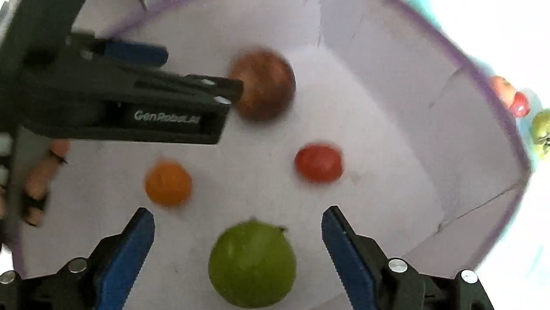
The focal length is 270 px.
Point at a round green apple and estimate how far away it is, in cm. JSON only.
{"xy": [255, 250], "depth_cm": 15.4}
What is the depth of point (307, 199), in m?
0.210
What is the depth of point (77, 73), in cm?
7.9
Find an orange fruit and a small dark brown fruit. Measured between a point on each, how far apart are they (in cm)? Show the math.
Orange fruit: pixel (168, 183), depth ≈ 21.0 cm
Small dark brown fruit: pixel (265, 73), depth ≈ 21.9 cm
Offset in the image plane ≈ 12.0 cm
Depth offset = 21.9 - 21.0 = 0.9 cm
Total distance = sqrt(offset in the image plane^2 + depth offset^2) = sqrt(12.0^2 + 0.9^2) = 12.0 cm
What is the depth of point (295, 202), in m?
0.211
